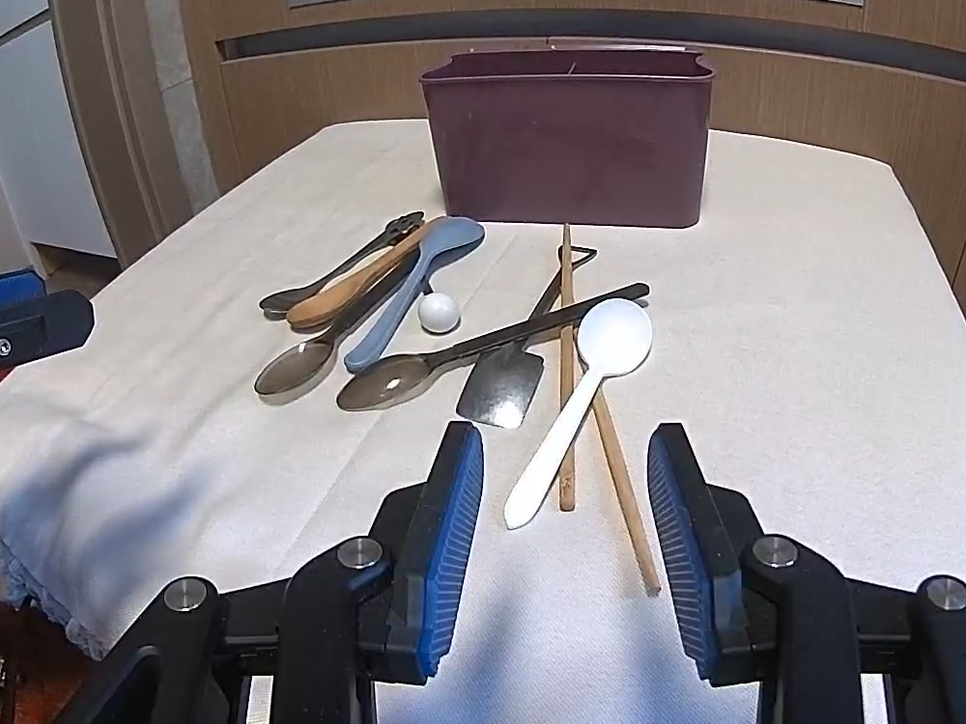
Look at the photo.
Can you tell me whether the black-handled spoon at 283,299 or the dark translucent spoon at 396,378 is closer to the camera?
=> dark translucent spoon
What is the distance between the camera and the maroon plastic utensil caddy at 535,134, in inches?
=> 14.4
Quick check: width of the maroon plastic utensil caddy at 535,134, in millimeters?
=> 177
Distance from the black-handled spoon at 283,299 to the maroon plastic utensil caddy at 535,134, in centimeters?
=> 18.7
